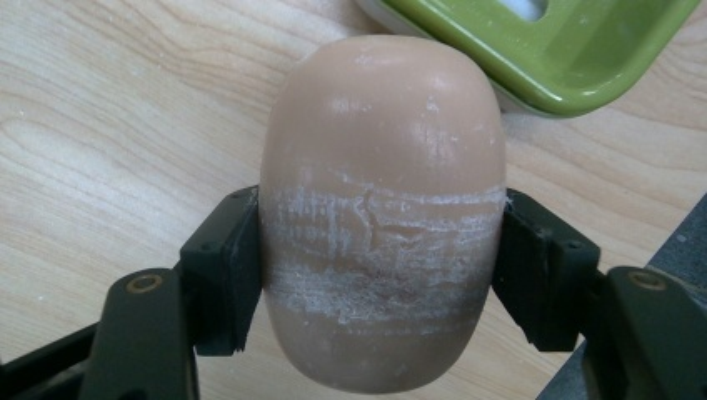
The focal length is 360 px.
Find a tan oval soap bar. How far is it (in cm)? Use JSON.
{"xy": [384, 170], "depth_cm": 6.8}
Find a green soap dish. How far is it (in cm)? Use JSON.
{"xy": [562, 52], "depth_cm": 12.0}
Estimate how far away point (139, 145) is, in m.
0.135
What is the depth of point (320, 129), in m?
0.069
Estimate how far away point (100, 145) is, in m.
0.134
